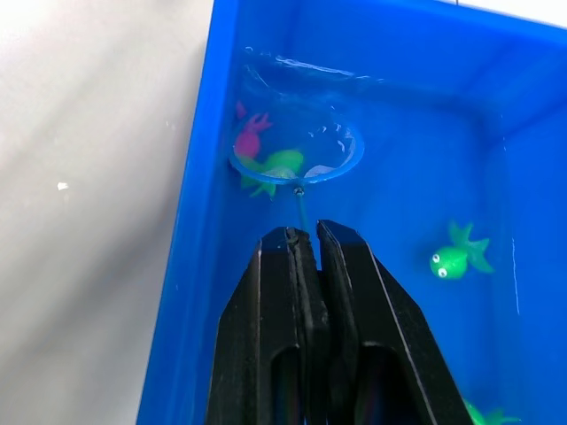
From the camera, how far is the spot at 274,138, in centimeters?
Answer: 19.1 centimeters
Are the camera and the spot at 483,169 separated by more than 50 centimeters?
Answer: no
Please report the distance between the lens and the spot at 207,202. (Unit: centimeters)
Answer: 11.5 centimeters
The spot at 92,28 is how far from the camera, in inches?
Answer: 8.7 inches
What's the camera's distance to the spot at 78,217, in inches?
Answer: 7.3 inches
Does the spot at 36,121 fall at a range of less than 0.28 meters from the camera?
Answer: yes
